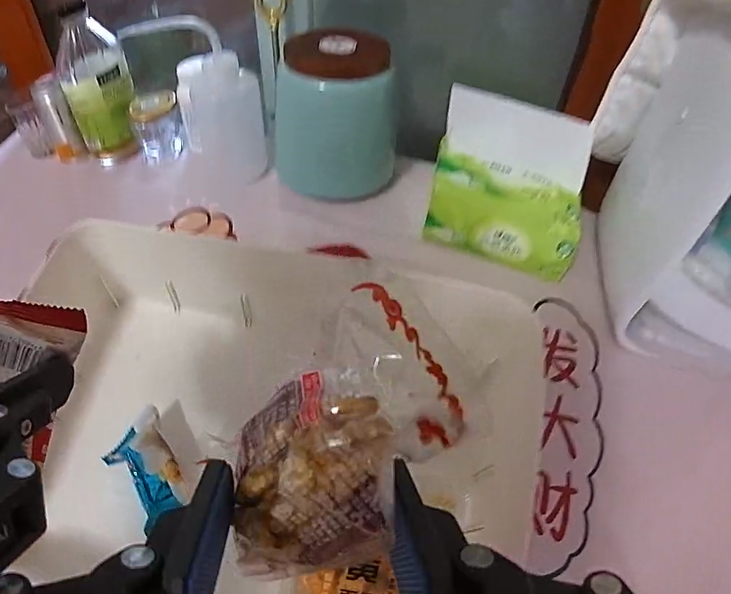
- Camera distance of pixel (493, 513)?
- about 8.6 inches
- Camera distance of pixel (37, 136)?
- about 16.5 inches
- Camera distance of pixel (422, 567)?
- about 2.9 inches
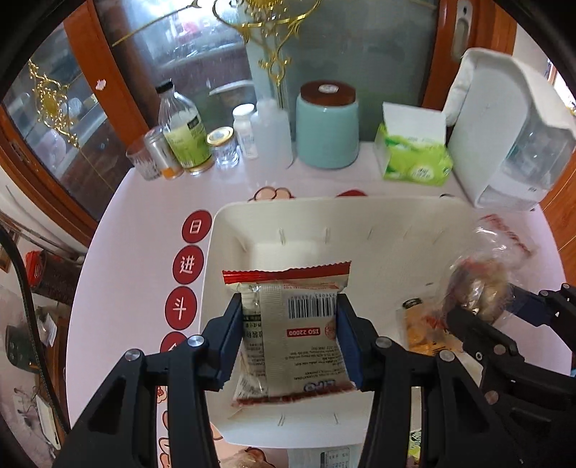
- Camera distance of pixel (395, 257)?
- about 11.0 inches
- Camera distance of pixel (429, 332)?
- about 7.5 inches
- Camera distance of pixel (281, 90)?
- about 13.6 inches
